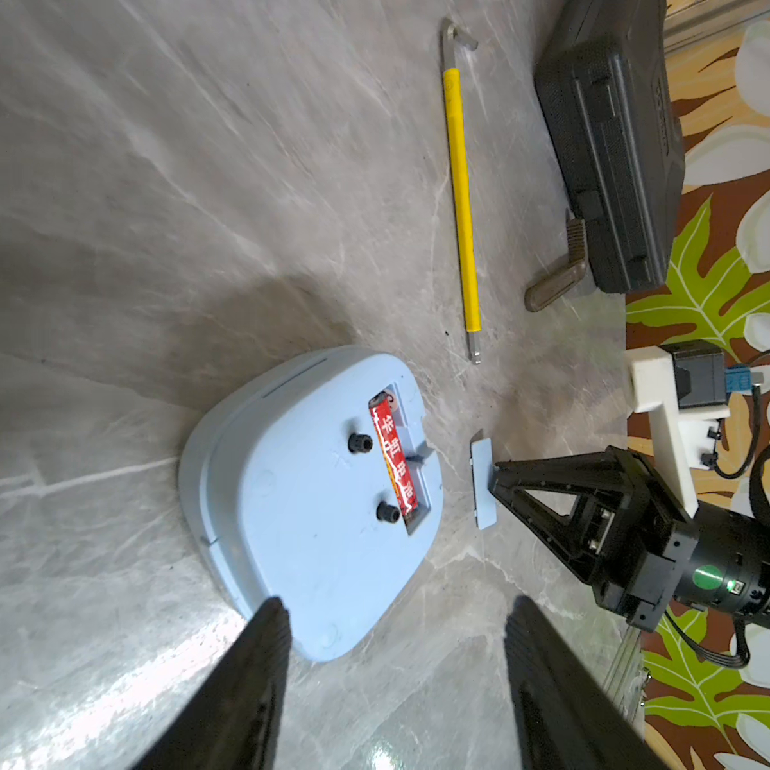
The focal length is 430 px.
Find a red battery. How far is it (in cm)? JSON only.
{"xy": [380, 410], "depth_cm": 16.1}
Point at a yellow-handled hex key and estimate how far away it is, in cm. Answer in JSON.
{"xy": [453, 36], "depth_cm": 24.6}
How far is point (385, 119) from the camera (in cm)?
21.5
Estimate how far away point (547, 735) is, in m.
0.07
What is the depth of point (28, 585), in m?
0.12
